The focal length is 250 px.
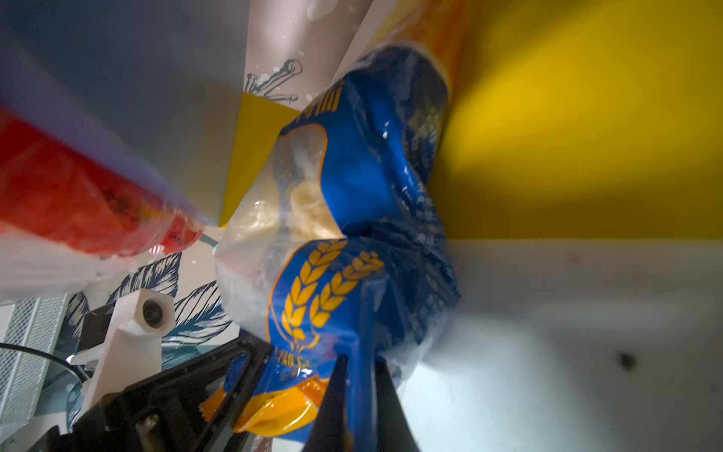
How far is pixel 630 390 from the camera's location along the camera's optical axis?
0.07m

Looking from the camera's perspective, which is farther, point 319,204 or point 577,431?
point 319,204

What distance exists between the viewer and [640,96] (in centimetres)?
6.7

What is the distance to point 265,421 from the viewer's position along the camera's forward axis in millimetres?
144

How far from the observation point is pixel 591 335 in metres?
0.08

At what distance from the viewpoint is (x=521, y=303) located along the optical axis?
10.5cm

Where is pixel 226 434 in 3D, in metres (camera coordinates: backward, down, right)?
(-0.135, 0.106, -0.071)

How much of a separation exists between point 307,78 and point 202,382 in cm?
48.3

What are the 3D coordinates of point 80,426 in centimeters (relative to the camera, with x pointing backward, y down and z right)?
(-12.9, 9.7, -14.2)

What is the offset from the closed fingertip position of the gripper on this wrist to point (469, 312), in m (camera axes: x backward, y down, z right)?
(-0.033, -0.008, 0.055)

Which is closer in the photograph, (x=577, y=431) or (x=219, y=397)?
(x=577, y=431)

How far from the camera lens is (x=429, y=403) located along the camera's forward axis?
14.1cm

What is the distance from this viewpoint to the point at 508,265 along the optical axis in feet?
0.37

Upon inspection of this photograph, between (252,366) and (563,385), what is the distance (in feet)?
0.51

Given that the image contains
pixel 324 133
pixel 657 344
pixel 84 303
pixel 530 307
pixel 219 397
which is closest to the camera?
pixel 657 344

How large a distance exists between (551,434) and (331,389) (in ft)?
0.27

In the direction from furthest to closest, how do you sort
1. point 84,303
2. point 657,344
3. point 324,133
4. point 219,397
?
point 84,303
point 219,397
point 324,133
point 657,344

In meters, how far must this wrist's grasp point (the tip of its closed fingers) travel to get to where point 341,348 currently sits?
0.01

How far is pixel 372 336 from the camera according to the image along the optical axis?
0.08 metres

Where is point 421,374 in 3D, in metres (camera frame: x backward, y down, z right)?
(-0.149, 0.084, 0.036)

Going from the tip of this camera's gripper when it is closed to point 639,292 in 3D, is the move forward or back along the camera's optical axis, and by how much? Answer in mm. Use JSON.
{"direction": "back", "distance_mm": 20}

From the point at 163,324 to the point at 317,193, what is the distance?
17.8 cm

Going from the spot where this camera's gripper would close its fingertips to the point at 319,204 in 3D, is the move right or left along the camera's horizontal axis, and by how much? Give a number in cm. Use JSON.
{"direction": "left", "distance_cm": 2.0}

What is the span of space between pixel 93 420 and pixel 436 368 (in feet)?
0.59

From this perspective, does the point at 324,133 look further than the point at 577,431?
Yes

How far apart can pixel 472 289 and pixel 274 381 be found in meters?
0.12

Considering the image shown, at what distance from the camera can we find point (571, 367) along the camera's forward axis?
0.09 m
